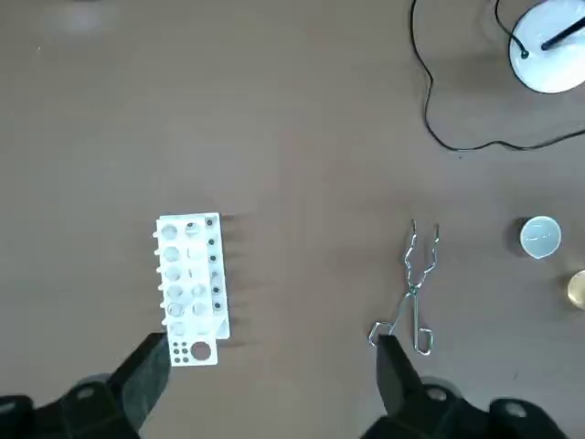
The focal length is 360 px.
**Question:** Operator question: is the white tube rack at x=189, y=287 to the gripper's left in this view?
**Answer:** yes

**Question:** Suppose you drive the end effector forward by 20cm. Would you still come up short of the white tube rack at x=189, y=287?
**Answer:** yes

